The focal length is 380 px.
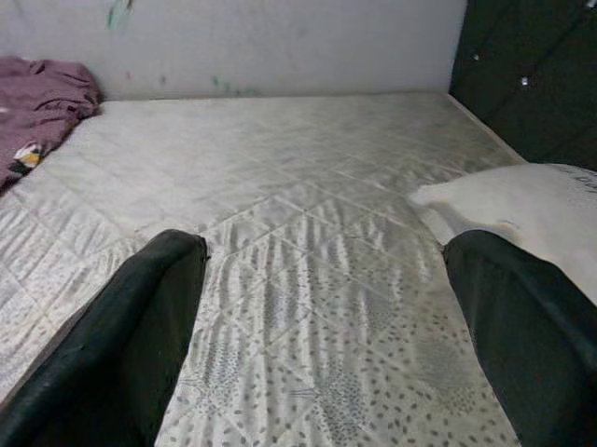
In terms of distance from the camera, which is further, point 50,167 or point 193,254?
point 50,167

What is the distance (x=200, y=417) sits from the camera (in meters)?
0.45

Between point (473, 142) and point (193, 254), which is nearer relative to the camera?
point (193, 254)

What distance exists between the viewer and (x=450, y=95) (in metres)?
1.33

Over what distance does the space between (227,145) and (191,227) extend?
36.7 cm

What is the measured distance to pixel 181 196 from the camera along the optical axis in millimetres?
834

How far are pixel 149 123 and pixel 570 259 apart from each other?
1125 mm

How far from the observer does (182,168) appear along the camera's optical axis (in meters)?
0.94

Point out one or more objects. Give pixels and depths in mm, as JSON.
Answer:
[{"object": "pillow", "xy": [523, 204], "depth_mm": 546}]

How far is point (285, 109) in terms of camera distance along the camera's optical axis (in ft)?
4.12

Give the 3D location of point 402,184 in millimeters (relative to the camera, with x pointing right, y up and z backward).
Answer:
(235, 78, -861)

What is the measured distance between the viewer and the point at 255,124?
3.798 ft

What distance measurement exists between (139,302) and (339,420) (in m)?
0.44

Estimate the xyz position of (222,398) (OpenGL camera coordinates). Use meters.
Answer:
(-0.094, -0.220, -0.465)

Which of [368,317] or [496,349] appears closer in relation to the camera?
[496,349]

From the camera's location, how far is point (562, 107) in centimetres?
81.7

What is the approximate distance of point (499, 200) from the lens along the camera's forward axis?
0.57m

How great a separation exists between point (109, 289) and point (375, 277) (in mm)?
589
